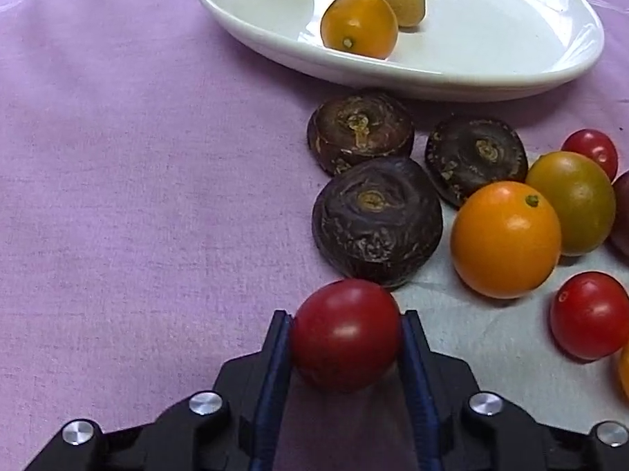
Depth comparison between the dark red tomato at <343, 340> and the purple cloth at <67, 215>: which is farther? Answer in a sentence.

Of the dark red tomato at <343, 340> and the purple cloth at <67, 215>, the more remote from the camera is the purple cloth.

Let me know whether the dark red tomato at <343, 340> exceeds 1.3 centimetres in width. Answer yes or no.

Yes.

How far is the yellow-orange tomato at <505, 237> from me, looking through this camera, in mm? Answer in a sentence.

The yellow-orange tomato at <505, 237> is at a depth of 118 millimetres.

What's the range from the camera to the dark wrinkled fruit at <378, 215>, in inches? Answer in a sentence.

The dark wrinkled fruit at <378, 215> sits 5.3 inches from the camera.

